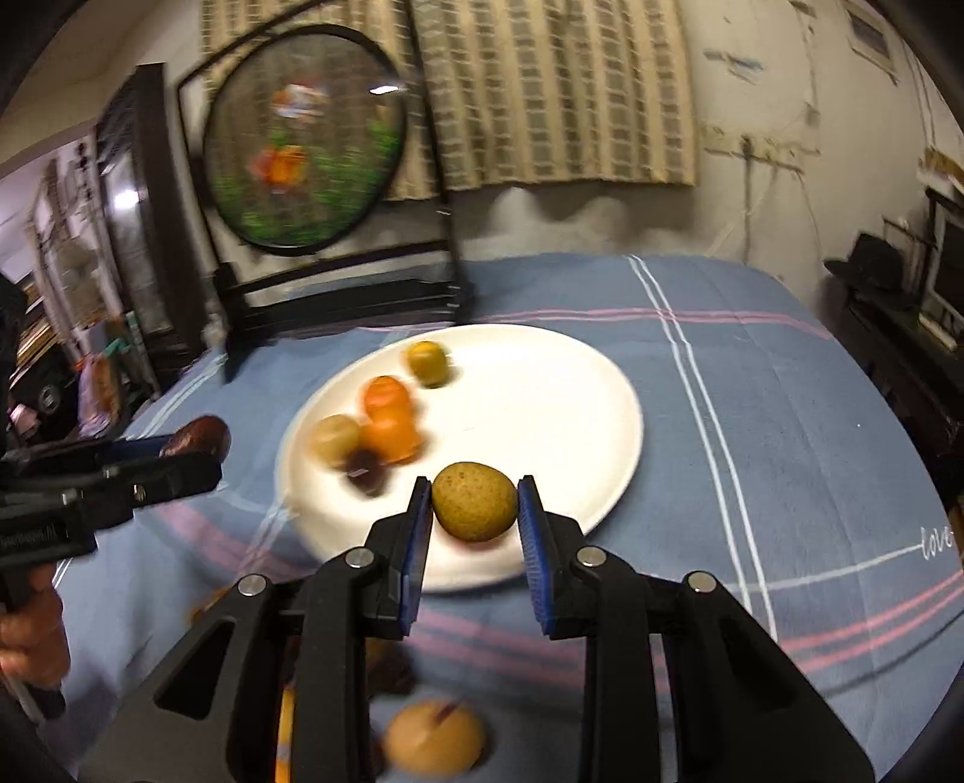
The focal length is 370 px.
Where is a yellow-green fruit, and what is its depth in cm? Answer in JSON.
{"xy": [473, 499], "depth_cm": 10.8}
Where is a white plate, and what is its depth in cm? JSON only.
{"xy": [534, 400], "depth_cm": 28.9}
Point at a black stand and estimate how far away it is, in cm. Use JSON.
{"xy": [413, 300], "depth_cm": 42.2}
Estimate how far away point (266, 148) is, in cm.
31.4
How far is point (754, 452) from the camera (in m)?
0.200
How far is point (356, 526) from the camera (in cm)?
21.6
